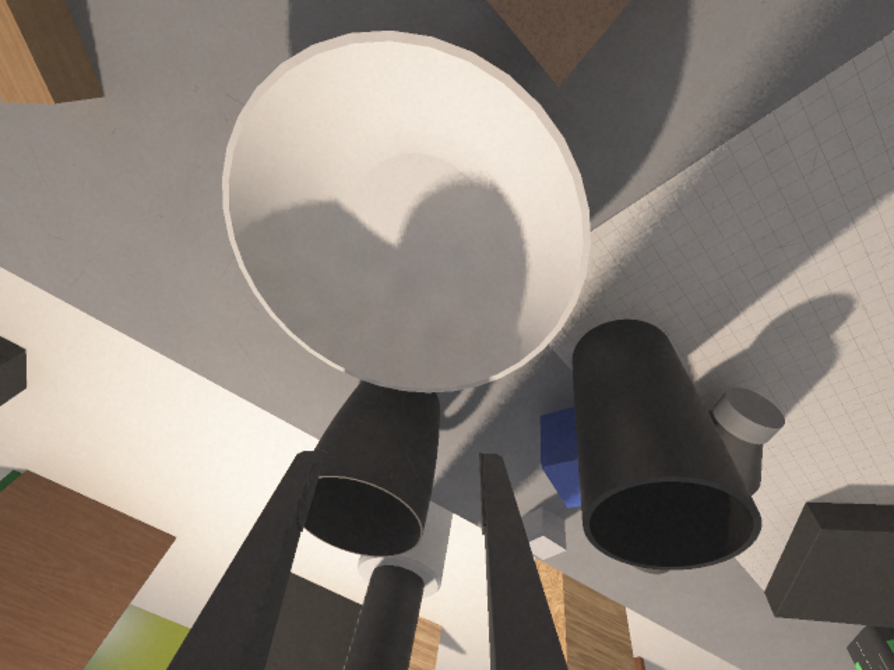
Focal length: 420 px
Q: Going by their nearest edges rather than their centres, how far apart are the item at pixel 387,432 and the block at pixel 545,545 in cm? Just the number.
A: 9.9
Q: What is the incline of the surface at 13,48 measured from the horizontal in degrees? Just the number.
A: 0
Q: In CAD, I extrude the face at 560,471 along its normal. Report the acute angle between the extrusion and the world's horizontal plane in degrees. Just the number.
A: 89
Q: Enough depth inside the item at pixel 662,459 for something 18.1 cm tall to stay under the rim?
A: Nope.
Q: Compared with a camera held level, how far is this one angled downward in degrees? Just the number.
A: 54
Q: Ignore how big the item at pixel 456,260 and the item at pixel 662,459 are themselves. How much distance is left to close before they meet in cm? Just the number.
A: 3.2
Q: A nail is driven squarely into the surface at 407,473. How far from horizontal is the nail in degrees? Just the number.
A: 1
